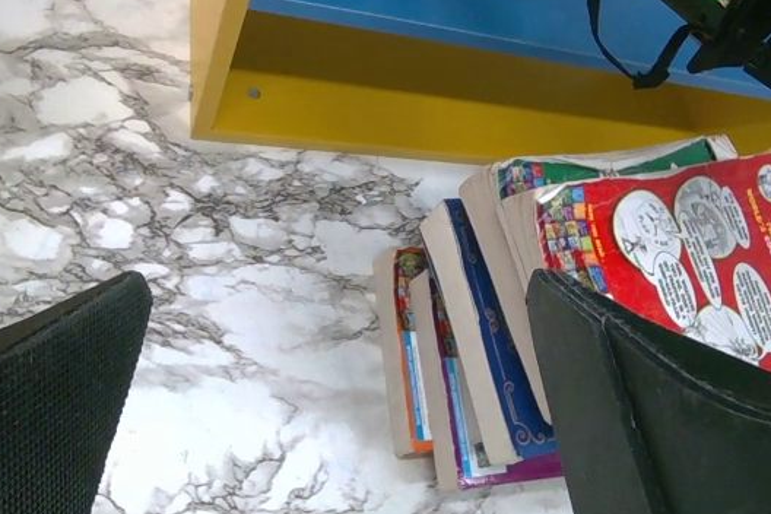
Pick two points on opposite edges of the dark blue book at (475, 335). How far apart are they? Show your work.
True span ≈ 14.1 cm
Endpoints: (429, 216), (523, 457)
Span in pixels = sqrt((523 - 429)^2 + (457 - 216)^2) = 259 px
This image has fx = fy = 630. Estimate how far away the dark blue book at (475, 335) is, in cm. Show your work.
Distance from the camera = focal length * true span / span in pixels = 630 * 14.1 / 259 = 34.3 cm
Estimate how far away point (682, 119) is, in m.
0.644
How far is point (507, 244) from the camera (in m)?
0.315
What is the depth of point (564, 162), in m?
0.342
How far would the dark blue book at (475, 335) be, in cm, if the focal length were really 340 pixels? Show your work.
Distance from the camera = focal length * true span / span in pixels = 340 * 14.1 / 259 = 18.5 cm
